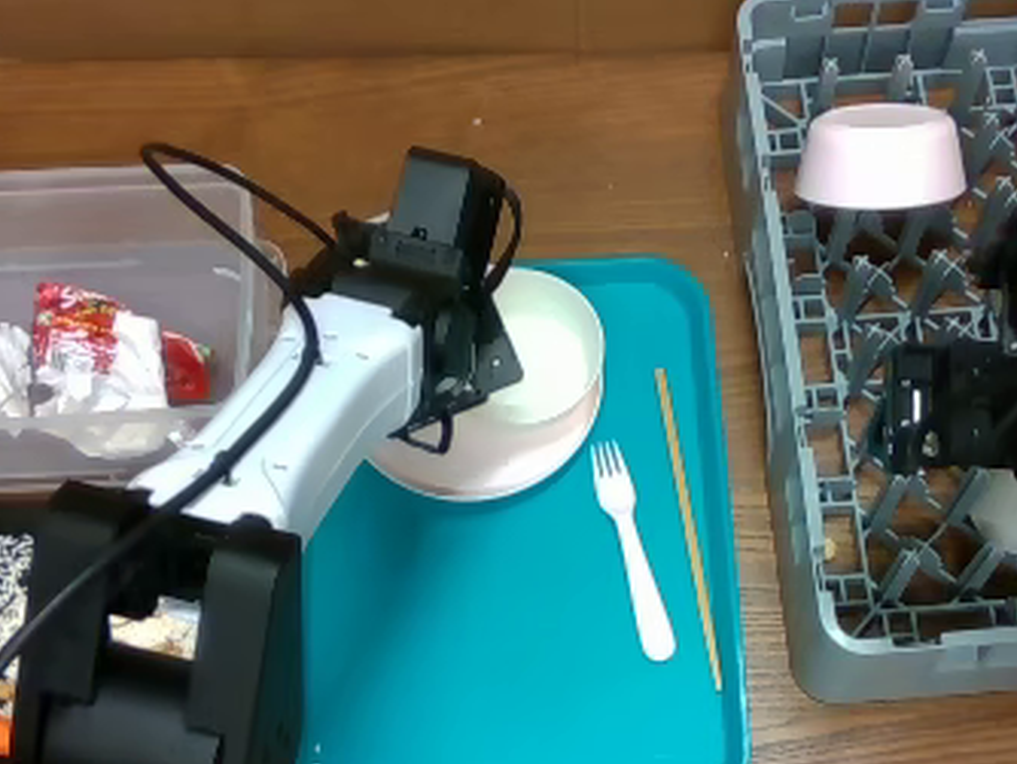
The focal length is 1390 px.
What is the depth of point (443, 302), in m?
0.672
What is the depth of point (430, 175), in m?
0.728
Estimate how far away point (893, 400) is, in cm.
71.1
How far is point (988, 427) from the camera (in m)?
0.697
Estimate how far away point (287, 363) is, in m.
0.598
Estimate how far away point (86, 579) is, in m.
0.497
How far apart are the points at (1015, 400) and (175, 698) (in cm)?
41.4
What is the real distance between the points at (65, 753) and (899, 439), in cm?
42.4
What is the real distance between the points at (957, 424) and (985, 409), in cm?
1.8
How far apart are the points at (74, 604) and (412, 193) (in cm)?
31.9
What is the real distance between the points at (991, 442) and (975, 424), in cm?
1.2
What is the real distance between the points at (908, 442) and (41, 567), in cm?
42.2
